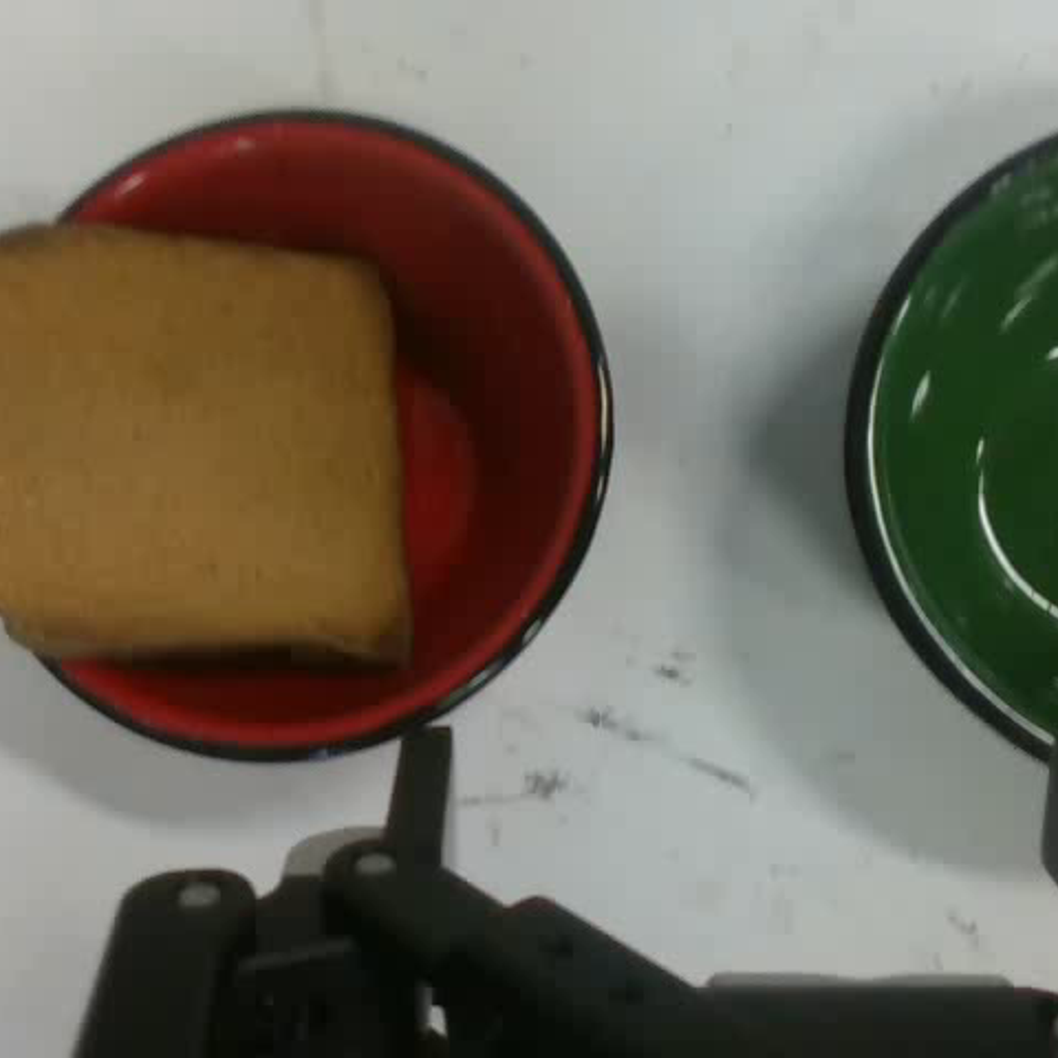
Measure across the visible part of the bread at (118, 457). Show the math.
Actual size ≈ 9.9 cm
Endpoints: (116, 654), (122, 231)
Apparent size = √((122 − 116)² + (654 − 231)²) = 423 px
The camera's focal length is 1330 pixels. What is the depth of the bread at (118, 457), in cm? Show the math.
Depth = focal length × actual size ÷ apparent size = 1330 × 9.9 ÷ 423 = 31.1 cm
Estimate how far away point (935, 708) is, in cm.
35.9
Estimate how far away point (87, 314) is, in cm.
30.7
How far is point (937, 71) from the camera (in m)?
0.382
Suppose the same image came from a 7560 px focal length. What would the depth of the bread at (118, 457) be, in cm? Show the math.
Depth = focal length × actual size ÷ apparent size = 7560 × 9.9 ÷ 423 = 176.9 cm
